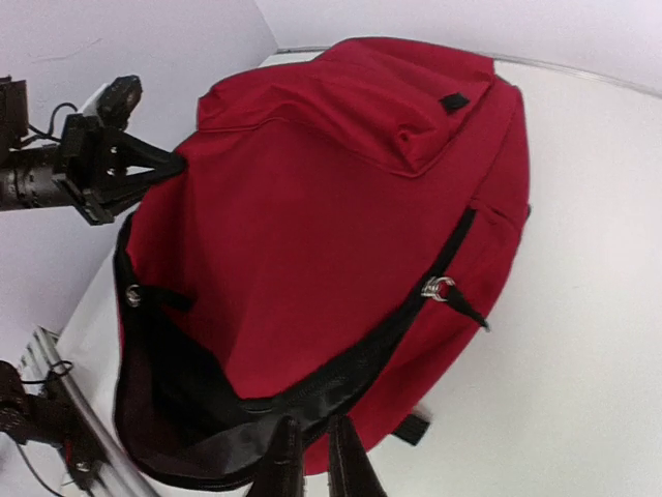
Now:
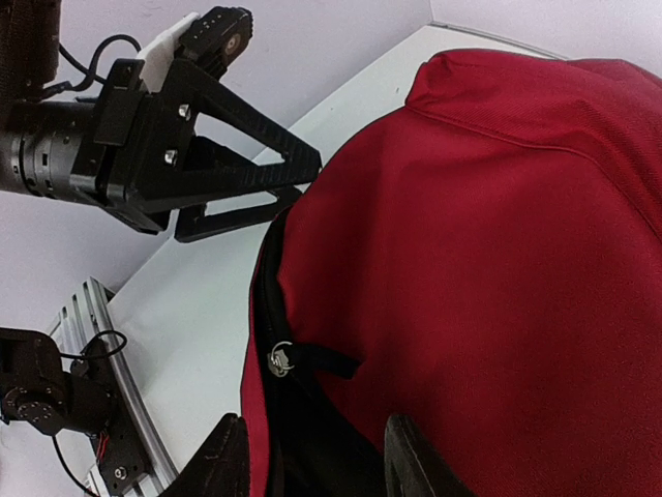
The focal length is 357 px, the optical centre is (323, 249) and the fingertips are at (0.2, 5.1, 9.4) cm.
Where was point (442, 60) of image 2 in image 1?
[212, 92]
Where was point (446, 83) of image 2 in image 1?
[216, 106]
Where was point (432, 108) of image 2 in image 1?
[209, 125]
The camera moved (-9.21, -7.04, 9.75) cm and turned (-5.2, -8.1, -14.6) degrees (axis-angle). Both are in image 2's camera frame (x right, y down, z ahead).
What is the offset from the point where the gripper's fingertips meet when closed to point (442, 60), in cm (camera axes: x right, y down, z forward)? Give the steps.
Same point in image 1: (212, 92)
Lens distortion: too large to triangulate
Depth by eye ≈ 19.0 cm
Right of the camera ≈ 7.3 cm
Down from the camera ≈ -11.6 cm
Offset = (right, down, depth) - fingertips = (7.3, -11.6, 19.0) - (0.2, 5.1, 9.4) = (7.1, -16.7, 9.6) cm
Would the fingertips close on that exact spot? no
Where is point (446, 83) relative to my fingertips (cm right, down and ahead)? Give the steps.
Same point in image 1: (216, 106)
Lens distortion: too large to triangulate
Depth by eye ≈ 18.9 cm
Right of the camera ≈ 7.3 cm
Down from the camera ≈ -9.9 cm
Offset = (right, down, depth) - fingertips = (7.3, -9.9, 18.9) - (0.2, 5.1, 9.4) = (7.1, -15.0, 9.5) cm
Would the fingertips close on that exact spot? no
